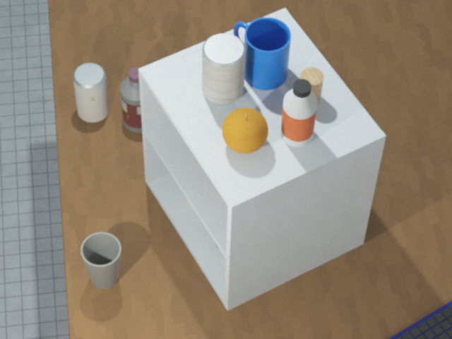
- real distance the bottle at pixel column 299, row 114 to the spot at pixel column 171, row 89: 0.26 m.
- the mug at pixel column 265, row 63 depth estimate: 2.11 m.
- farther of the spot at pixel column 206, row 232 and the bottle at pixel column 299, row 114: The spot at pixel column 206, row 232.
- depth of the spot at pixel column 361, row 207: 2.28 m.
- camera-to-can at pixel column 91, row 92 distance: 2.48 m.
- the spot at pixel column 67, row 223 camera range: 2.42 m.
